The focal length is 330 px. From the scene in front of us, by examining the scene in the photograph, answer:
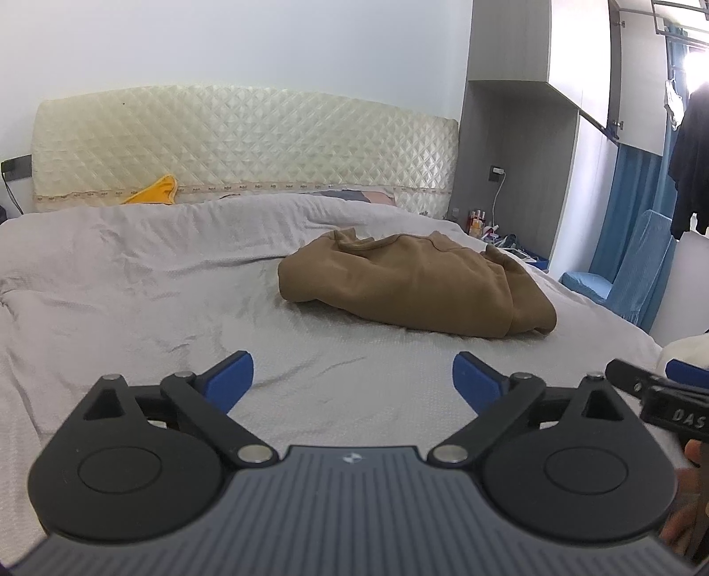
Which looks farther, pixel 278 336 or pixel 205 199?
pixel 205 199

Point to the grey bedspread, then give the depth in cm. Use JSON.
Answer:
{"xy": [133, 283], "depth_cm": 65.6}

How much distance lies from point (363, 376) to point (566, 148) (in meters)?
1.607

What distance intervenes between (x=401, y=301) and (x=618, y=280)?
140.2 cm

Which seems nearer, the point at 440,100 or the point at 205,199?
the point at 205,199

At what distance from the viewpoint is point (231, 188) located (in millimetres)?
1126

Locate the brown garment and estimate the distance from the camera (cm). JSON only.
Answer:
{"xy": [417, 283], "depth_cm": 64.0}

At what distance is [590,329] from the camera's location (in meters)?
0.736

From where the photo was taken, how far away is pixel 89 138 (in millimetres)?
820

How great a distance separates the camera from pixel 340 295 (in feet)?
2.089

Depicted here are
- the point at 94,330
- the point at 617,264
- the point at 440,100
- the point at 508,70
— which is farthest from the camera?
the point at 617,264

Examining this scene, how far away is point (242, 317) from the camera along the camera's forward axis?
632 mm

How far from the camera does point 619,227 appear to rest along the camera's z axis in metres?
1.784

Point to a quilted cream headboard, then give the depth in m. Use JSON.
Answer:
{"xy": [244, 145], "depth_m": 1.099}

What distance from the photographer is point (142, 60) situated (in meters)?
0.868

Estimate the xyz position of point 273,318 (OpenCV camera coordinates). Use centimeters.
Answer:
(-15.8, 7.9, 64.4)

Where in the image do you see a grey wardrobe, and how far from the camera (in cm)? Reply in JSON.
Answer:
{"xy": [523, 111], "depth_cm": 151.6}

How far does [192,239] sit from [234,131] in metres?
0.510

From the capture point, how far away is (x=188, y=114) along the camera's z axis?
0.968 m

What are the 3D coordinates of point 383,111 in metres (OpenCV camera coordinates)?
(0.130, -0.710, 1.291)

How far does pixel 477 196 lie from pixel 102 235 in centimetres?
173.7
